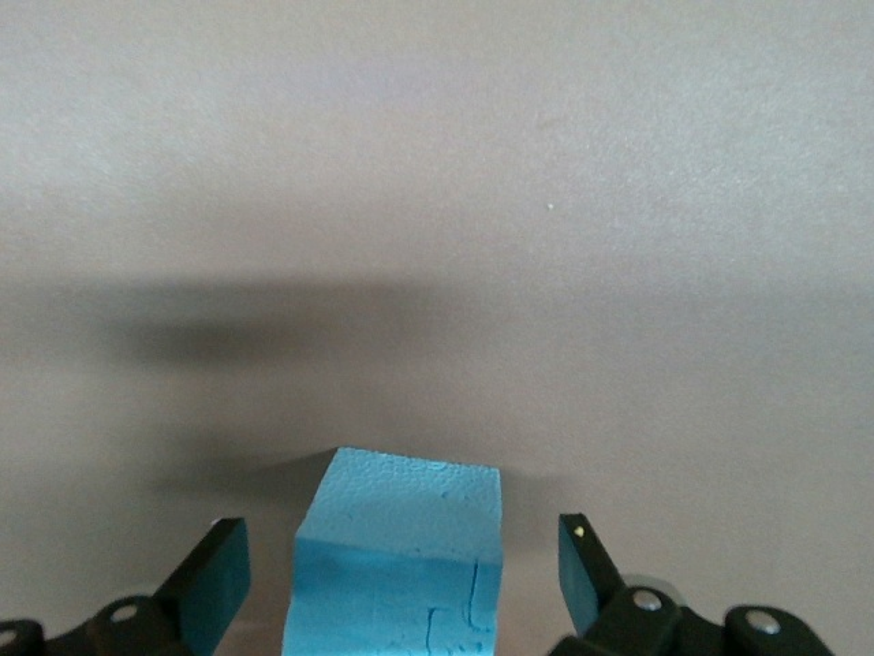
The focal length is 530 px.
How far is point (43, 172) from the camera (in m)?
0.180
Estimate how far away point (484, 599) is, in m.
0.137
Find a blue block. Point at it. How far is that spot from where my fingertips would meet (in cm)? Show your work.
Where the fingertips would meet: at (405, 522), depth ≈ 16.4 cm
Blue block: at (399, 556), depth ≈ 13.7 cm
Ahead = object depth − fingertip depth = 13.7 − 16.4 = -2.7 cm
Right of the fingertips ≈ 0.0 cm
Down from the fingertips ≈ -0.1 cm
Straight-line distance = √(ahead² + right² + down²) = √((-2.7)² + 0.0² + (-0.1)²) = 2.7 cm
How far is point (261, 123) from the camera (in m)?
0.174
